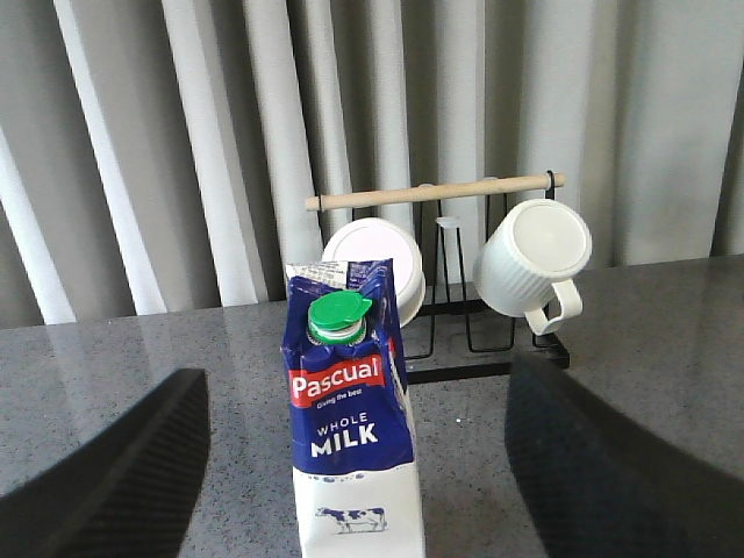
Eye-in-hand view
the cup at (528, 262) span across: 3.0 in
